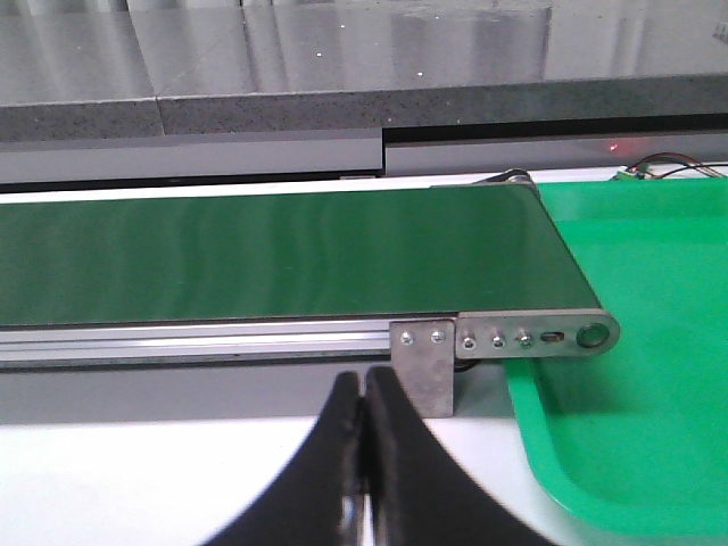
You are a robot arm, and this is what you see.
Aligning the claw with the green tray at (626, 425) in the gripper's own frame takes 13.8 centimeters right and 11.9 centimeters down.
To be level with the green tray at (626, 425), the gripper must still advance 15.5 centimeters.
